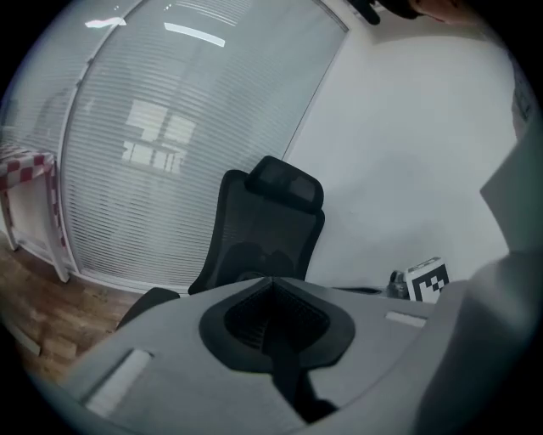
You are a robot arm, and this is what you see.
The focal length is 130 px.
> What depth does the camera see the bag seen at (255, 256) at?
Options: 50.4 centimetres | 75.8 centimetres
50.4 centimetres
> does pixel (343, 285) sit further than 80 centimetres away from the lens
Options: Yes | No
No
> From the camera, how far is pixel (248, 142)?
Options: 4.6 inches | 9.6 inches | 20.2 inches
20.2 inches
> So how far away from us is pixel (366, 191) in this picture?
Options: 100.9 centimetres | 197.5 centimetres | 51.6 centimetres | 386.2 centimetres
51.6 centimetres
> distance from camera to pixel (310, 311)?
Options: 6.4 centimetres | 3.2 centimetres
6.4 centimetres
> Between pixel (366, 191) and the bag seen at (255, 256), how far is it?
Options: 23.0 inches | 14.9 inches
23.0 inches
